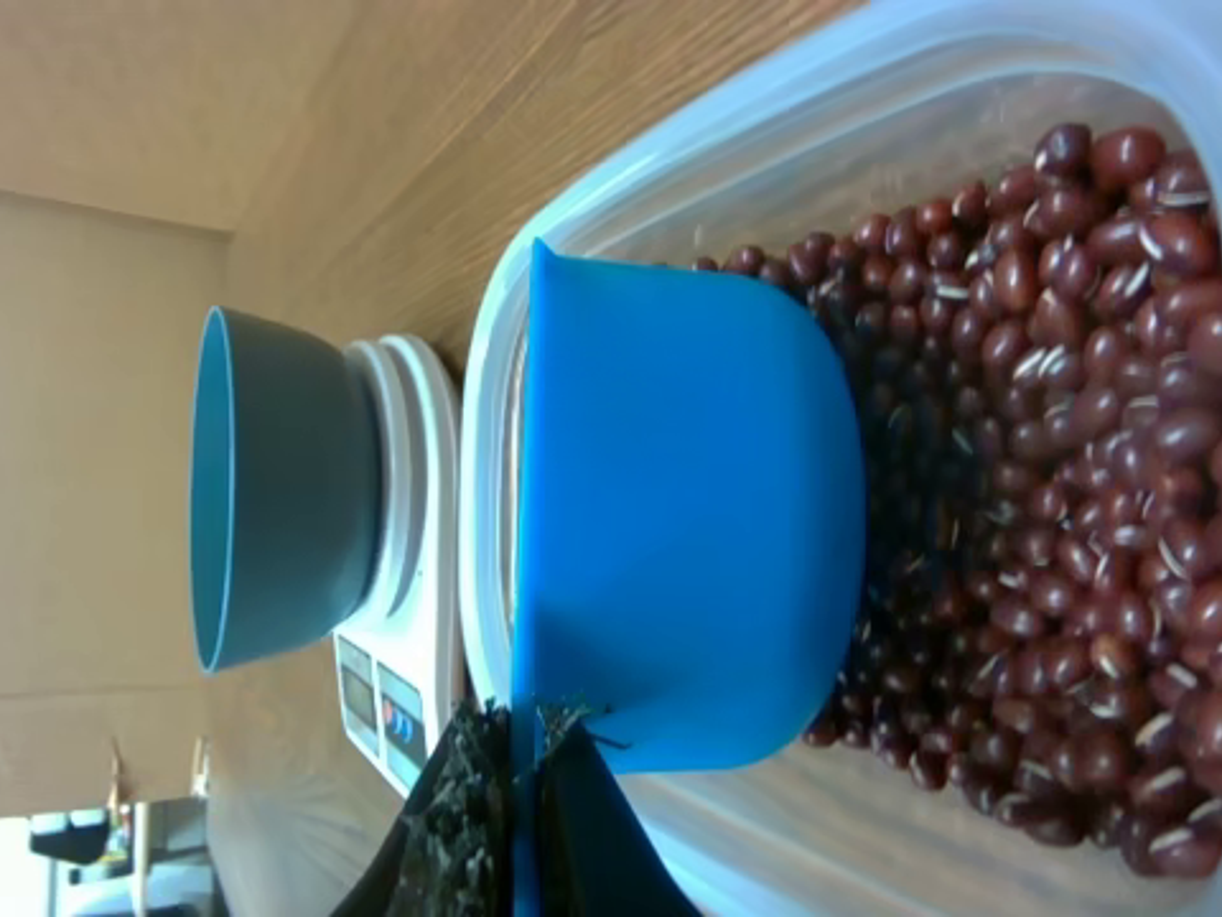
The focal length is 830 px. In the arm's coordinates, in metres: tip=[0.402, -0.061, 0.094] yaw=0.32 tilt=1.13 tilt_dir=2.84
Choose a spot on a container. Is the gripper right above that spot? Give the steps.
Container: at (905, 103)
Spot straight below the gripper: (693, 736)
Error right in the picture ~ 0.025 m
Error up in the picture ~ 0.079 m
Picture right, in the arm's axes = (cos(yaw), sin(yaw)) = (cos(0.32), sin(0.32)) = (0.949, 0.315)
Picture up, in the arm's axes = (-sin(yaw), cos(yaw)) = (-0.315, 0.949)
Move = error right * picture right + error up * picture up = 0.025 * (0.949, 0.315) + 0.079 * (-0.315, 0.949) = (-0.001, 0.083) m
Goal = tip + move = (0.402, -0.061) + (-0.001, 0.083) = (0.401, 0.022) m
Distance to move = sqrt((-0.001)**2 + 0.083**2) = 0.083 m
Lined up (within 0.02 m)? 0.083 >= 0.02, so no
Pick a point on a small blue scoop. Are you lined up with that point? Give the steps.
Small blue scoop: at (693, 495)
Spot straight below the gripper: (693, 736)
Error right in the picture ~ 0.003 m
Error up in the picture ~ 0.031 m
Picture right, in the arm's axes = (cos(yaw), sin(yaw)) = (cos(0.32), sin(0.32)) = (0.949, 0.315)
Picture up, in the arm's axes = (-sin(yaw), cos(yaw)) = (-0.315, 0.949)
Move = error right * picture right + error up * picture up = 0.003 * (0.949, 0.315) + 0.031 * (-0.315, 0.949) = (-0.007, 0.030) m
Goal = tip + move = (0.402, -0.061) + (-0.007, 0.030) = (0.395, -0.031) m
Distance to move = sqrt((-0.007)**2 + 0.030**2) = 0.031 m
Lined up (within 0.02 m)? 0.031 >= 0.02, so no
